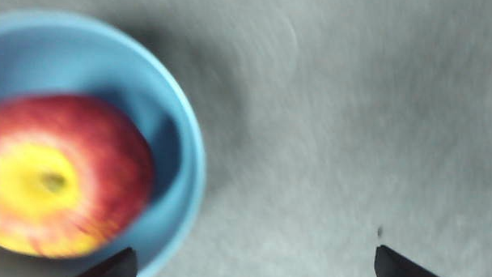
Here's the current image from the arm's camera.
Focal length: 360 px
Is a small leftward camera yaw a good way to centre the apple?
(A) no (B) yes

B

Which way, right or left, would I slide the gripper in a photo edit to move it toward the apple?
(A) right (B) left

B

